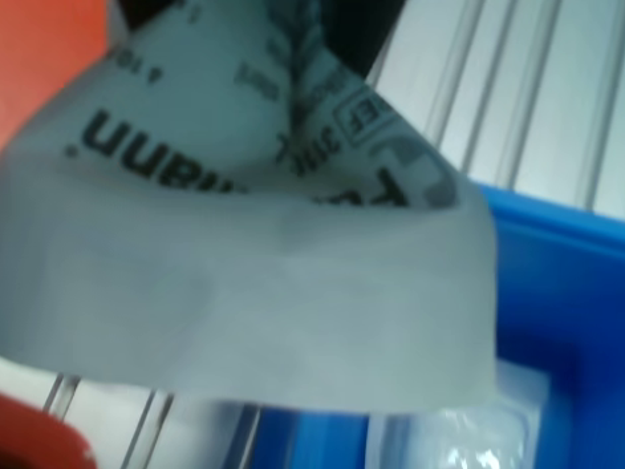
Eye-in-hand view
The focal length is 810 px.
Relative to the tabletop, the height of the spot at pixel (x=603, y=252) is 120 mm.
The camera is 363 mm above the tabletop.
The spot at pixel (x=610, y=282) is 98 mm above the tabletop.
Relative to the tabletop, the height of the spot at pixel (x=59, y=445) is 74 mm.
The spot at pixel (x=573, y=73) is 0 mm above the tabletop.
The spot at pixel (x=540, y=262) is 99 mm above the tabletop.
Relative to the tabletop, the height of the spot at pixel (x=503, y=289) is 64 mm.
